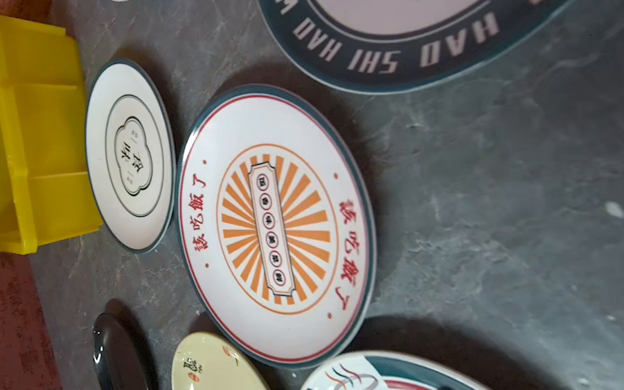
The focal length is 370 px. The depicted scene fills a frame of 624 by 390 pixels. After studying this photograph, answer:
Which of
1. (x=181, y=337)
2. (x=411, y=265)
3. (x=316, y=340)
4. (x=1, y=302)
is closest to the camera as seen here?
(x=411, y=265)

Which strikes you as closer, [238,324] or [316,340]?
[316,340]

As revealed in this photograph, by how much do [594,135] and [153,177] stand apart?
311 mm

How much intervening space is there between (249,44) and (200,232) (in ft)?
0.47

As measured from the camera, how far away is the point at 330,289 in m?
0.23

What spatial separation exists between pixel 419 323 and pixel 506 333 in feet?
0.13

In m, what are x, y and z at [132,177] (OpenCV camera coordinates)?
(-0.189, -0.017, 0.362)

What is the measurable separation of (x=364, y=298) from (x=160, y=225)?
211 millimetres

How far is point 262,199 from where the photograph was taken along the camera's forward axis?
260 millimetres

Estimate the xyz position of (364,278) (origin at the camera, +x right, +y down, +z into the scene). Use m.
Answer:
(0.026, 0.042, 0.209)

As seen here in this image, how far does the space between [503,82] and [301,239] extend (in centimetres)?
13.1

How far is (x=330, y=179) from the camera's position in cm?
22.2

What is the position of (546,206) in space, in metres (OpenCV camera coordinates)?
(0.095, 0.005, 0.176)

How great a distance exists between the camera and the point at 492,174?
18.5 cm

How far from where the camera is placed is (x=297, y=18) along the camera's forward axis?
0.709 feet

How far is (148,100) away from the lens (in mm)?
320

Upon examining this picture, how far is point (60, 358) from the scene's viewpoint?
621 mm

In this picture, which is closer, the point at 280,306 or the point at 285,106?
the point at 285,106

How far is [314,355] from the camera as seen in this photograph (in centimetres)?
23.6

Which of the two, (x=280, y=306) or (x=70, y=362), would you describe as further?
(x=70, y=362)

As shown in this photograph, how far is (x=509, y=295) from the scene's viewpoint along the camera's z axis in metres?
0.19

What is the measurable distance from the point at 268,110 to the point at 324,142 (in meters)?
0.05

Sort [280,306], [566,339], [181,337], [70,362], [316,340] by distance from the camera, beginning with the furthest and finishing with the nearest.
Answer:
1. [70,362]
2. [181,337]
3. [280,306]
4. [316,340]
5. [566,339]
